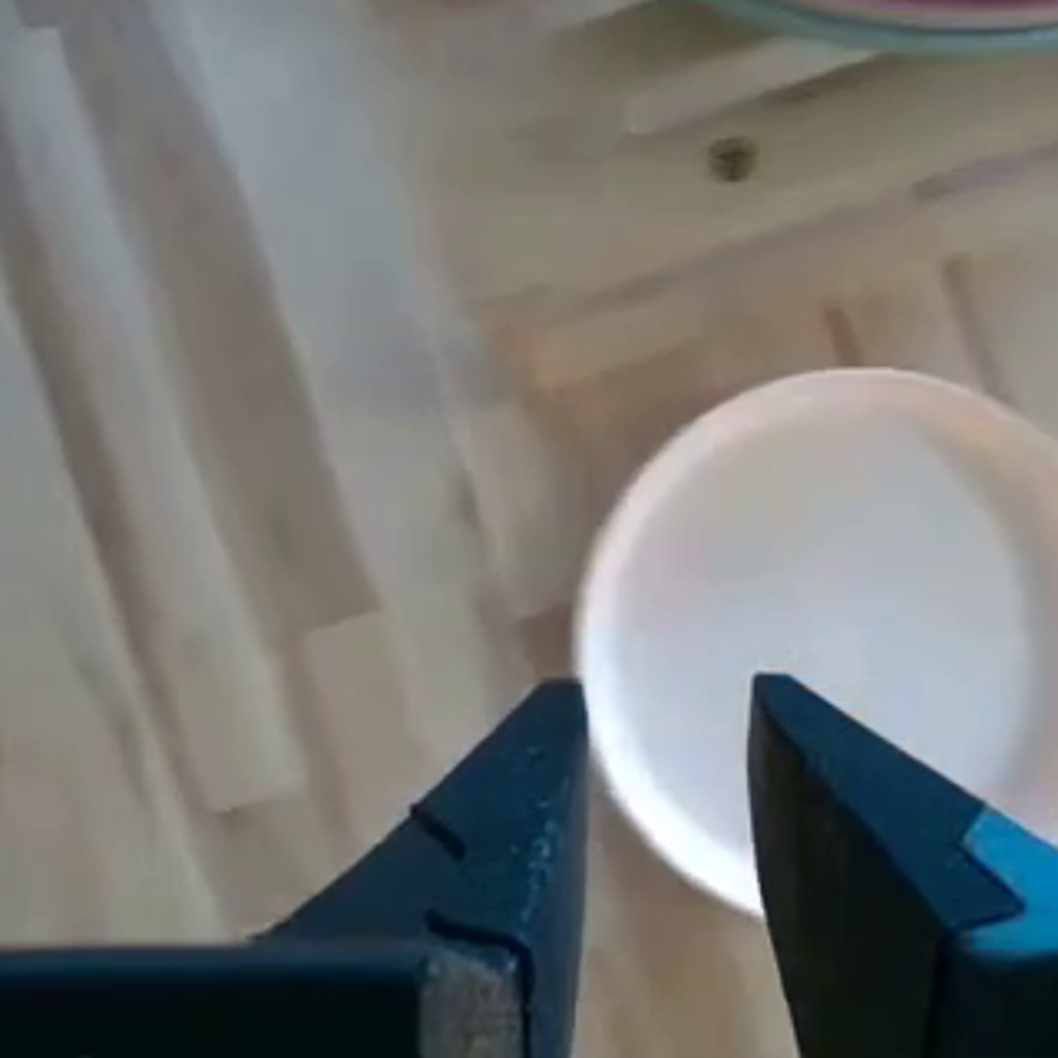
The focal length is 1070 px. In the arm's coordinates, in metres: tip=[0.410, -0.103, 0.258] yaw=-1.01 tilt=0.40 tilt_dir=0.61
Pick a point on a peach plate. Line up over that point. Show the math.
Peach plate: at (881, 573)
Spot straight below the gripper: (616, 627)
Offset right in the image ≈ 0.093 m
Offset up in the image ≈ 0.018 m
Image right, in the arm's axes = (cos(yaw), sin(yaw)) = (cos(-1.01), sin(-1.01)) = (0.532, -0.847)
Image up, in the arm's axes = (-sin(yaw), cos(yaw)) = (0.847, 0.532)
Move = offset right × image right + offset up × image up = 0.093 × (0.532, -0.847) + 0.018 × (0.847, 0.532) = (0.065, -0.069) m
New position = tip + move = (0.410, -0.103) + (0.065, -0.069) = (0.475, -0.172) m
Distance to move = √(0.065² + (-0.069)²) = 0.095 m
Lined up before moving (within 0.02 m)? 0.095 ≥ 0.02, so no
